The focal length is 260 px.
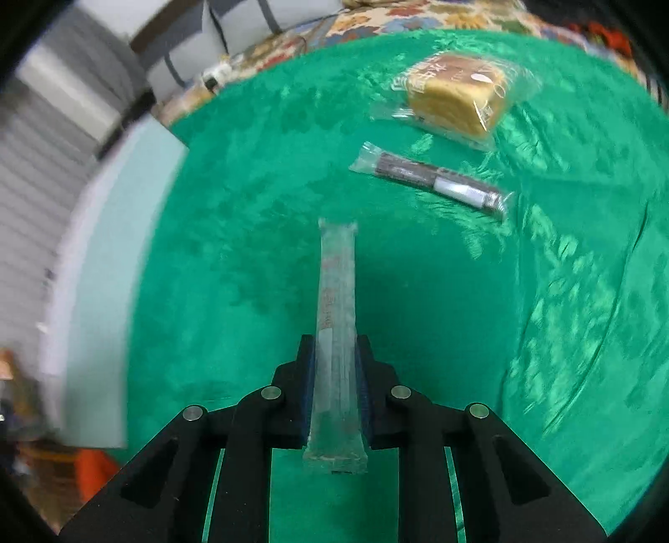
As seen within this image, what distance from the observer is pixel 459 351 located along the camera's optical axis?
126 mm

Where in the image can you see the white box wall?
[96, 272]

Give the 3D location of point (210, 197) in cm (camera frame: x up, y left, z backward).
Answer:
(9.1, 13.8, -26.3)

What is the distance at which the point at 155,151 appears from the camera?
0.966ft

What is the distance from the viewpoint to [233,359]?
0.18m

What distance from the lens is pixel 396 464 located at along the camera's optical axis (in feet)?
0.38

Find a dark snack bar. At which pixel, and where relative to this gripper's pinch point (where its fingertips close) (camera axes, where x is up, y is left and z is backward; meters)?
(435, 180), offset (0.100, -0.066, -0.021)

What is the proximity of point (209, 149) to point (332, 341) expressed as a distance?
1.122 feet

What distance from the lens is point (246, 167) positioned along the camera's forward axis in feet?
0.83

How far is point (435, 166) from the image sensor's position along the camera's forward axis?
160 mm

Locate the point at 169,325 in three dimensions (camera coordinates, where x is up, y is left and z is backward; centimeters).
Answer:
(-4.8, 16.4, -22.3)

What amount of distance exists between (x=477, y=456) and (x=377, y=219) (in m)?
0.15

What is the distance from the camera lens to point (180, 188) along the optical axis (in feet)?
1.01

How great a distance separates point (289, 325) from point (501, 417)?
0.478 feet

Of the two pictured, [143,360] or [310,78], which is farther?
[310,78]

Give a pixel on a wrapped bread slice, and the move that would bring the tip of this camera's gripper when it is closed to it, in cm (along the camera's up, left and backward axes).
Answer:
[456, 94], offset (16.3, -8.5, -0.2)

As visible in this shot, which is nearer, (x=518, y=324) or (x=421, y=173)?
(x=518, y=324)

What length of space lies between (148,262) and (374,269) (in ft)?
0.96

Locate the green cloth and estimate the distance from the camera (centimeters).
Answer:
(251, 188), 23.7 centimeters

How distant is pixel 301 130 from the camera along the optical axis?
0.788ft

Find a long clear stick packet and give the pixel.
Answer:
(337, 293)

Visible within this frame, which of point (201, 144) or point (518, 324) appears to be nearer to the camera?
point (518, 324)
